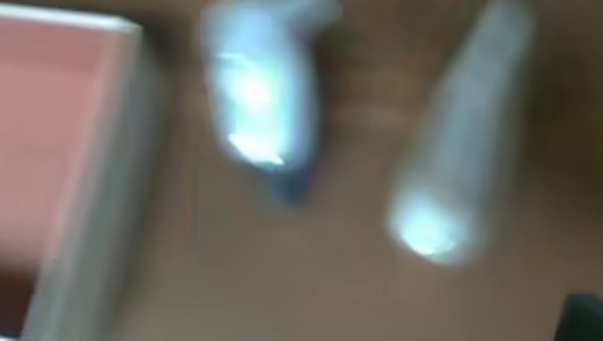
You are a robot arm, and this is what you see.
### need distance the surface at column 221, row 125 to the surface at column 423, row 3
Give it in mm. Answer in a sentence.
A string stretched from the surface at column 221, row 125 to the surface at column 423, row 3 would measure 162 millimeters.

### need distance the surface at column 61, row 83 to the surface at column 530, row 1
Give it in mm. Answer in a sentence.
A string stretched from the surface at column 61, row 83 to the surface at column 530, row 1 would measure 328 millimeters.

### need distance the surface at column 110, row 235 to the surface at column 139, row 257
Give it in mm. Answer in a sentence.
A string stretched from the surface at column 110, row 235 to the surface at column 139, row 257 would measure 33 millimeters.

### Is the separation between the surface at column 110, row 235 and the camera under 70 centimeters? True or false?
true

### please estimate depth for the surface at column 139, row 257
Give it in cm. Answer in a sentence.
Measured from the camera, the surface at column 139, row 257 is 46.1 centimeters away.

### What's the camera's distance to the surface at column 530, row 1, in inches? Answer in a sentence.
The depth of the surface at column 530, row 1 is 19.5 inches.

